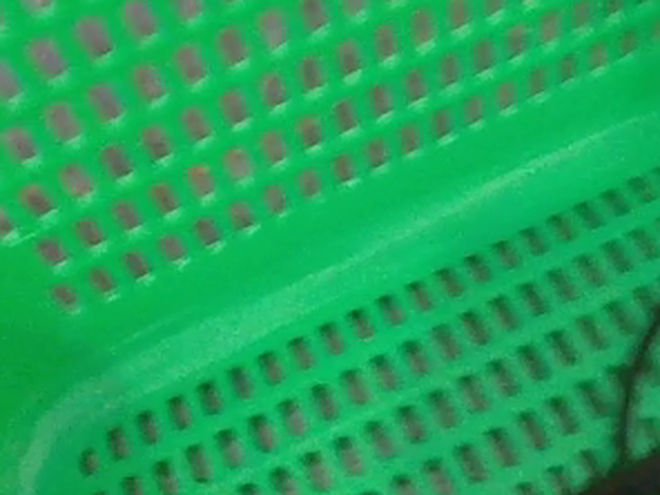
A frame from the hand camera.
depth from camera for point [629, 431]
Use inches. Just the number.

6.2

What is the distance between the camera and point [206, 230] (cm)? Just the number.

16.9

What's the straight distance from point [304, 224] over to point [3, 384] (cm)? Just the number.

6.2

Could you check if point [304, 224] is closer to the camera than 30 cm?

Yes

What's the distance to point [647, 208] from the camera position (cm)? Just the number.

17.6

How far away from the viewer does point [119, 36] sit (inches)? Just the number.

5.2

